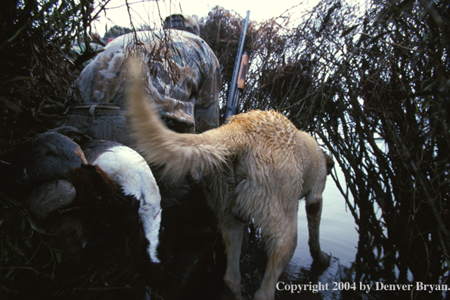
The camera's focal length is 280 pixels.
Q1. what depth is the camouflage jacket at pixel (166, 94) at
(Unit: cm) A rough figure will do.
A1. 113 cm

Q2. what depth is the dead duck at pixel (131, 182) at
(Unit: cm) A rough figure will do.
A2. 70 cm

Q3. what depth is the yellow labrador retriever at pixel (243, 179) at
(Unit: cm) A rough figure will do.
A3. 91 cm

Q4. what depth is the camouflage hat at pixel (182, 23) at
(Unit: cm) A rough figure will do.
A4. 139 cm

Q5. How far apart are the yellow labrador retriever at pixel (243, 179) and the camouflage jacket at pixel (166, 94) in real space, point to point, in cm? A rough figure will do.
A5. 49 cm

